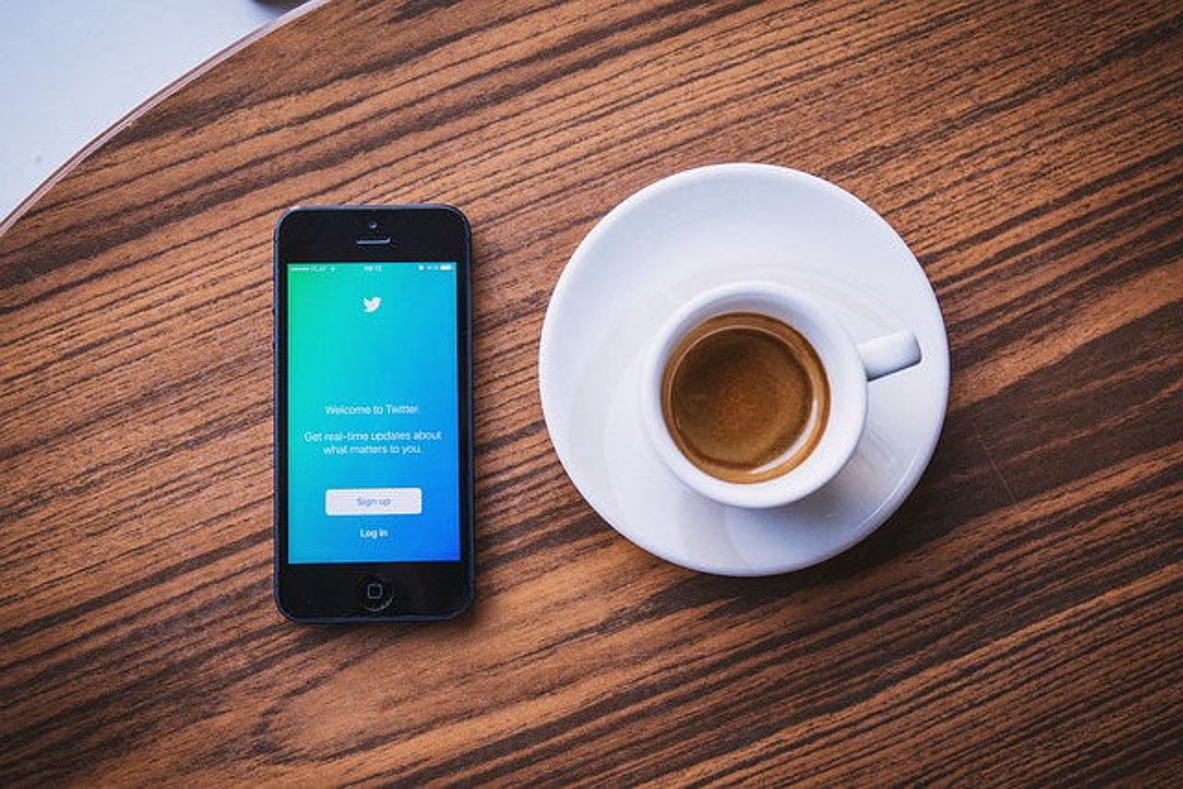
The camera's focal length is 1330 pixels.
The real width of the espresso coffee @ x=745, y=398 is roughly 4.9 cm.
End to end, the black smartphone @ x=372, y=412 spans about 12.7 cm.
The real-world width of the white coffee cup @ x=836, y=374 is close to 6.0 cm.
